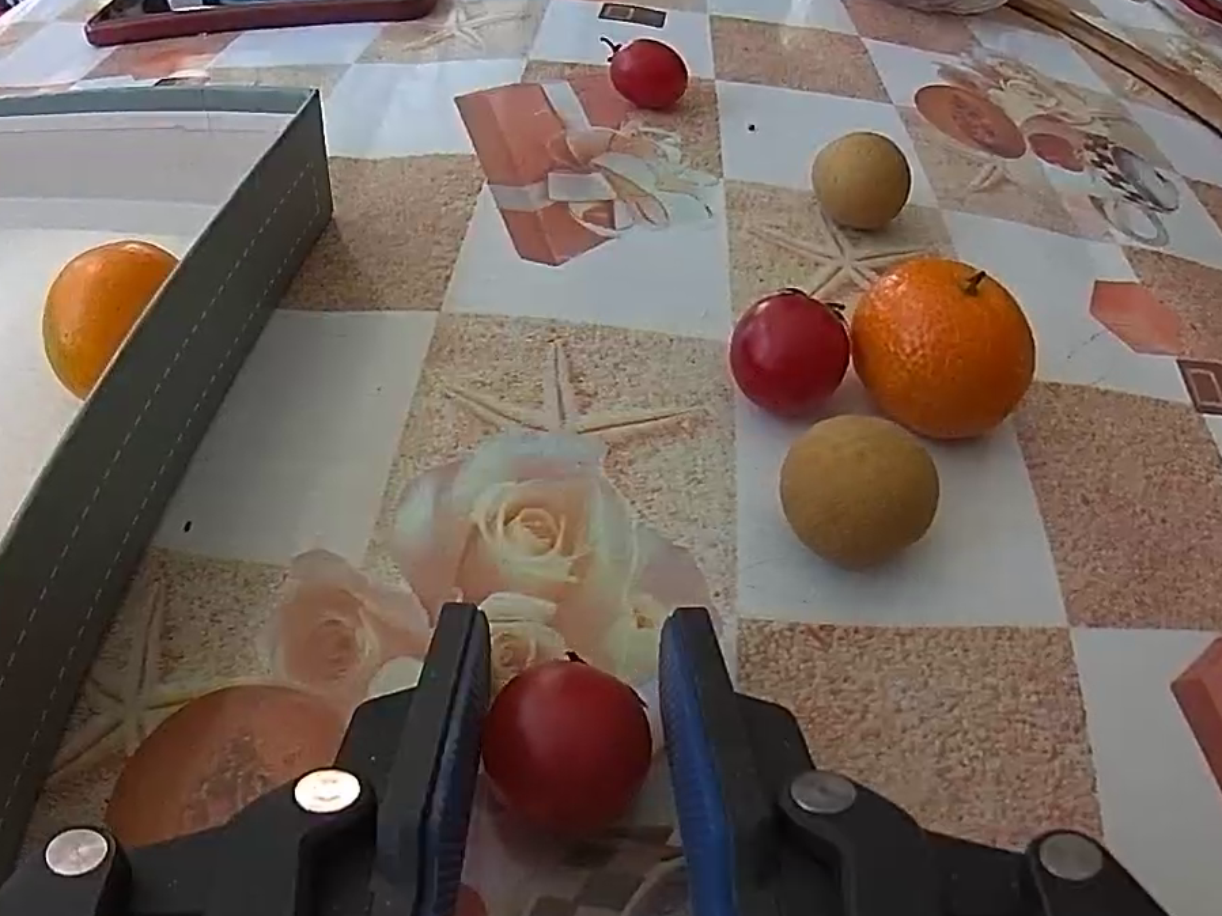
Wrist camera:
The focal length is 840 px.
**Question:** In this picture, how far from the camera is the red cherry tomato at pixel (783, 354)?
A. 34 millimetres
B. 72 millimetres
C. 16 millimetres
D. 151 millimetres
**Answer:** D.

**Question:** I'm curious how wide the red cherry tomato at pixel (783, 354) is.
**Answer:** 23 millimetres

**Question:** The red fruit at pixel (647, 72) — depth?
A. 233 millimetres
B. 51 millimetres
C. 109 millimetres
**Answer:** A.

